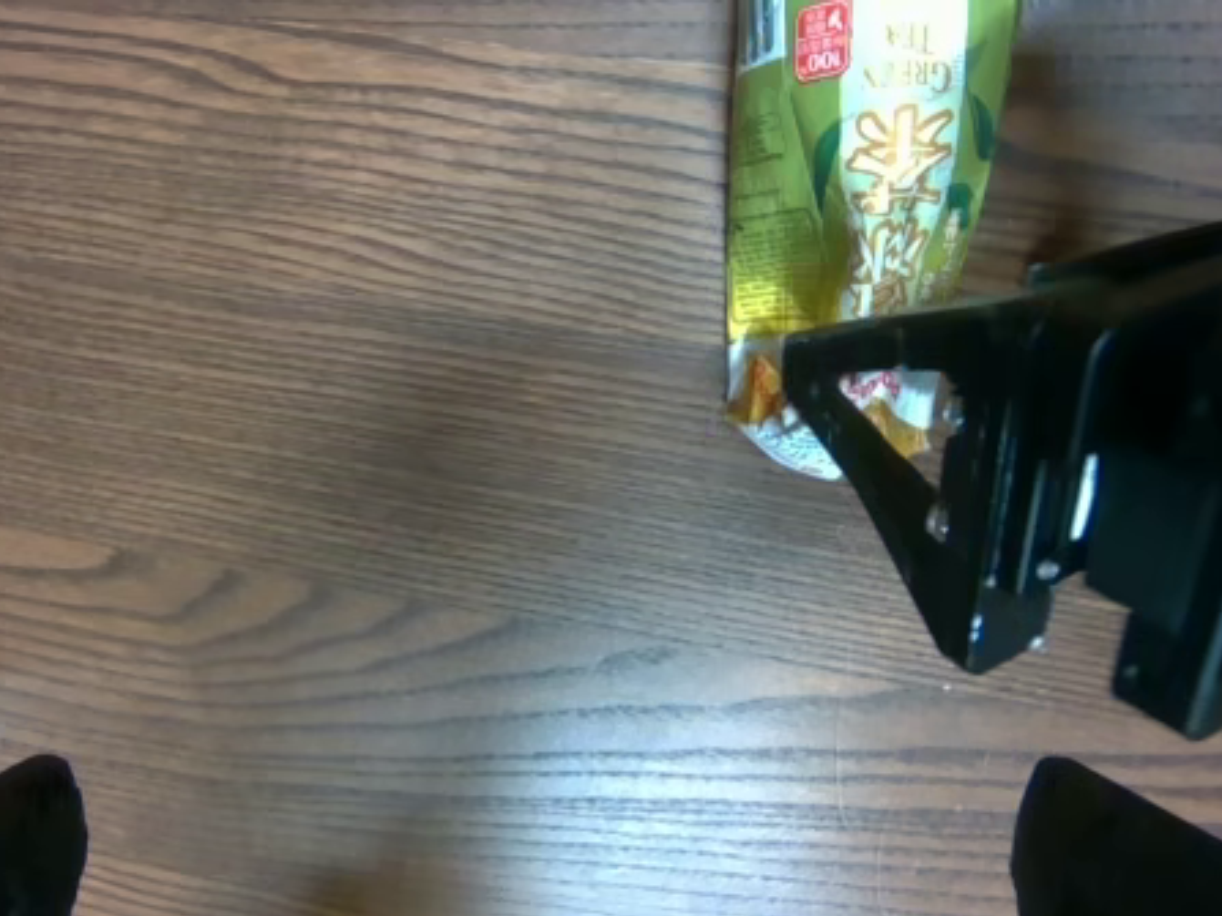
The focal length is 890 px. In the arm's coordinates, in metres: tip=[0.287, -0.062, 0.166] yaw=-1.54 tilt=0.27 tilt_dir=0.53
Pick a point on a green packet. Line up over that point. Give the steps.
Green packet: pixel (867, 97)
Spot straight below the gripper: (608, 481)
Offset right in the image ~ 0.055 m
Offset up in the image ~ 0.096 m
Image right, in the arm's axes = (cos(yaw), sin(yaw)) = (cos(-1.54), sin(-1.54)) = (0.031, -1.000)
Image up, in the arm's axes = (-sin(yaw), cos(yaw)) = (1.000, 0.031)
Move = offset right * image right + offset up * image up = 0.055 * (0.031, -1.000) + 0.096 * (1.000, 0.031) = (0.098, -0.052) m
Goal = tip + move = (0.287, -0.062) + (0.098, -0.052) = (0.385, -0.114) m
Distance to move = sqrt(0.098**2 + (-0.052)**2) = 0.111 m
Lined up before moving (within 0.02 m)? 0.111 >= 0.02, so no
